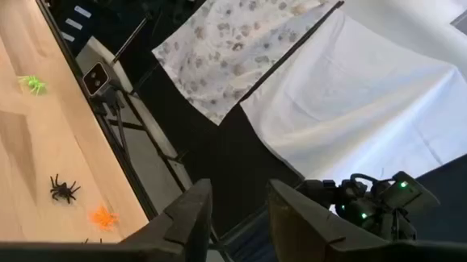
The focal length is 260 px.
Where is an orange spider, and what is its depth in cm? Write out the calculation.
Location: (102, 218)
Endpoints: (96, 212), (113, 224)
Apparent span = √((113 - 96)² + (224 - 212)²) = 21 px
Actual span ≈ 2.2 cm
Distance from the camera = focal length × actual span / apparent span = 260 × 2.2 / 21 = 27.2 cm
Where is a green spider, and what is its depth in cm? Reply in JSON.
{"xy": [37, 85], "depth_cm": 33.9}
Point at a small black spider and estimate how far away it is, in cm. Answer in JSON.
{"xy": [61, 190], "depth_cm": 26.3}
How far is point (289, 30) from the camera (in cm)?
210.5
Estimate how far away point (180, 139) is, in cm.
249.3
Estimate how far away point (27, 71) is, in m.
0.344
